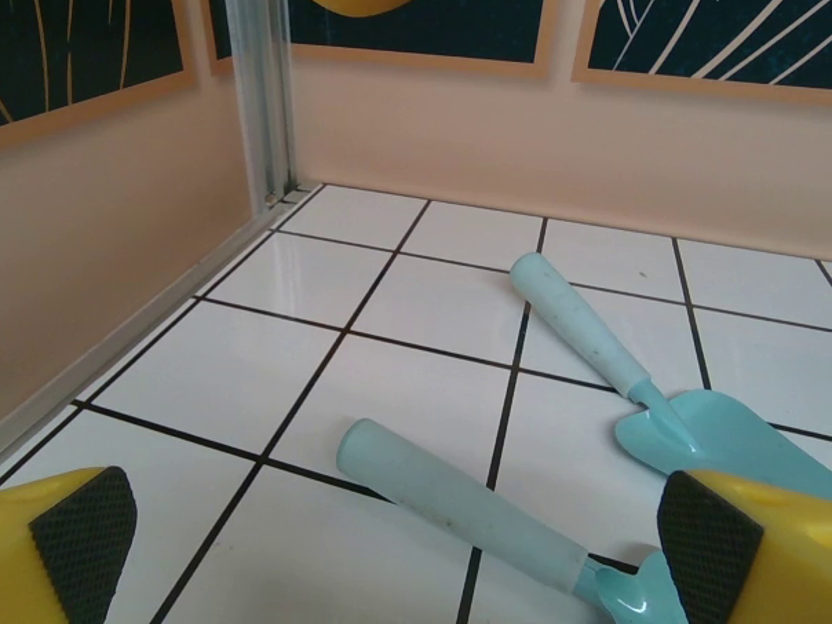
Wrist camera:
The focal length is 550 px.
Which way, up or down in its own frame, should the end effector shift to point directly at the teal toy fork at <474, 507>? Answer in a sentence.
To aim directly at the teal toy fork at <474, 507>, the end effector must shift, in its own frame, down.
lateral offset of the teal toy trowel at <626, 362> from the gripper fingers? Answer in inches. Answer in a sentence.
In the left-right direction, the teal toy trowel at <626, 362> is displaced from the claw by 4.7 inches to the right.
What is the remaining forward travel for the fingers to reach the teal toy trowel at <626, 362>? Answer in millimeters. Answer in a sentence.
Looking down the gripper's axis, the fingertips are behind the teal toy trowel at <626, 362> by 166 millimeters.
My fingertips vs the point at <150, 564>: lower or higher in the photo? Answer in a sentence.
In the photo, the fingertips appear higher than the point at <150, 564>.
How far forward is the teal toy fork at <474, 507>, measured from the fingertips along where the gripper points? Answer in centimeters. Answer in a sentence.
The forward distance from the fingertips along the tool axis to the teal toy fork at <474, 507> is 7.9 centimeters.
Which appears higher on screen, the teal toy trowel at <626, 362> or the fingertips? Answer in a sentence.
In the picture, the teal toy trowel at <626, 362> appears higher than the fingertips.
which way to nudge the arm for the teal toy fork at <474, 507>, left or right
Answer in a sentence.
Aligning the TCP with the teal toy fork at <474, 507> requires a shift to the right.
